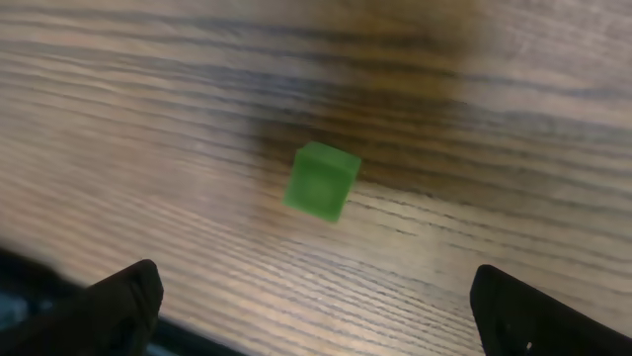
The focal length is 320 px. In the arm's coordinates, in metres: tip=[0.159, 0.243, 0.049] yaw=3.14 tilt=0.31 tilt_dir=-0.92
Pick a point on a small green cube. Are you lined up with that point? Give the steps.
Small green cube: pixel (323, 182)
Going straight down, the gripper lands at: (342, 208)
Gap right in the picture: about -0.006 m
Gap up in the picture: about 0.020 m
Picture right, in the arm's axes = (cos(yaw), sin(yaw)) = (cos(3.14), sin(3.14)) = (-1.000, 0.002)
Picture up, in the arm's axes = (-sin(yaw), cos(yaw)) = (-0.002, -1.000)
Move = gap right * picture right + gap up * picture up = -0.006 * (-1.000, 0.002) + 0.020 * (-0.002, -1.000) = (0.006, -0.020) m
Goal = tip + move = (0.159, 0.243) + (0.006, -0.020) = (0.165, 0.223) m
Length of the move = sqrt(0.006^2 + (-0.020)^2) = 0.021 m
Lined up (within 0.02 m)? 0.021 >= 0.02, so no
